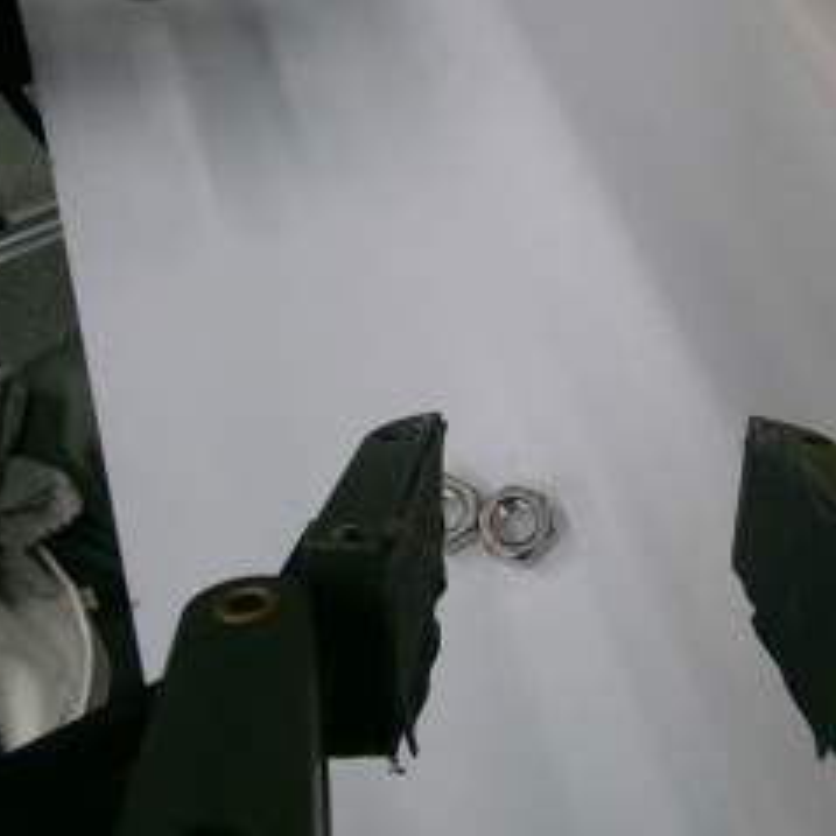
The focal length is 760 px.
To grasp the small steel nut @ x=519, y=547, the gripper must open about 2.3 cm.
